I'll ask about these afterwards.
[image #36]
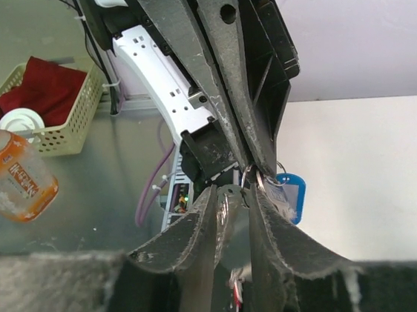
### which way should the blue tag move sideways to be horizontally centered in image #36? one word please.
left

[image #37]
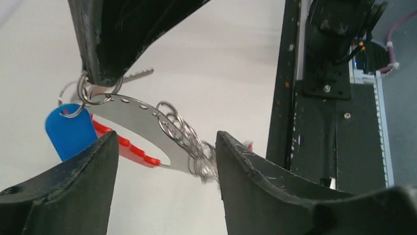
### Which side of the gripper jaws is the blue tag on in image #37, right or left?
left

